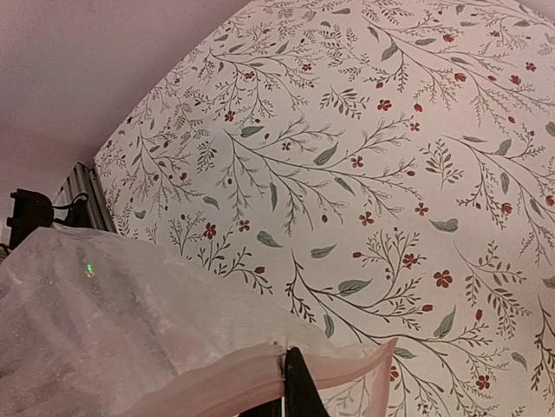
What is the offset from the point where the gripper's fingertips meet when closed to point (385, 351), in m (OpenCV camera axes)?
(0.093, 0.075, 0.135)

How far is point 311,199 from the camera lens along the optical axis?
0.305 metres

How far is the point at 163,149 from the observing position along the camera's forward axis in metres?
0.429

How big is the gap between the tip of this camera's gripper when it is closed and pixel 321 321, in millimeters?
179

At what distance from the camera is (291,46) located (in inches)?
15.78

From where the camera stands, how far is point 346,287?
0.859 feet

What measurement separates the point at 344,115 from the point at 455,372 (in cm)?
28.8

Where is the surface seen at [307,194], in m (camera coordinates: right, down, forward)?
(0.030, -0.013, 0.310)

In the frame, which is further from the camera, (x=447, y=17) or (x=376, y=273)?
(x=447, y=17)

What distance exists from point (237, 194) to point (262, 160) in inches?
1.96

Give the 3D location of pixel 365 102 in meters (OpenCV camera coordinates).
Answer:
(0.101, -0.121, 0.319)

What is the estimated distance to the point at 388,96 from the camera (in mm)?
311

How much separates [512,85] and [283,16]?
377 millimetres

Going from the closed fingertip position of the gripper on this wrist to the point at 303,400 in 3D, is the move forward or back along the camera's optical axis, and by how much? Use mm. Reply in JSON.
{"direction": "back", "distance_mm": 32}

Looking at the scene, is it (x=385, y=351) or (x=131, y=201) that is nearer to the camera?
(x=385, y=351)

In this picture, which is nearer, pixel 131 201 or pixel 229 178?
pixel 229 178

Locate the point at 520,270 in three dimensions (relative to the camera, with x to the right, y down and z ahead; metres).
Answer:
(0.218, 0.057, 0.200)

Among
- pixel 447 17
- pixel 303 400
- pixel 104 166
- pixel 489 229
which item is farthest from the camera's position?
pixel 104 166

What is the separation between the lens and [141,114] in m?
0.496

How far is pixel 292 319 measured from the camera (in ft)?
0.890

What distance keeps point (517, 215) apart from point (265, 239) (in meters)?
0.258

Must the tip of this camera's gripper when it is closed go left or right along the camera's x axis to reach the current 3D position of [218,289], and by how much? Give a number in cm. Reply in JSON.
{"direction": "left", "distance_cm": 6.8}

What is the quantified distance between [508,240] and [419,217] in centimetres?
9.2

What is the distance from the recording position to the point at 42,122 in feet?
1.438

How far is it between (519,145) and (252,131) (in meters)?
0.317

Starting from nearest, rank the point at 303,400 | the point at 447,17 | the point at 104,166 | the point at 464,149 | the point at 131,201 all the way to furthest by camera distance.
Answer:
the point at 303,400 → the point at 464,149 → the point at 447,17 → the point at 131,201 → the point at 104,166

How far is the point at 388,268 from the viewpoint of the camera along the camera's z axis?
0.253 m
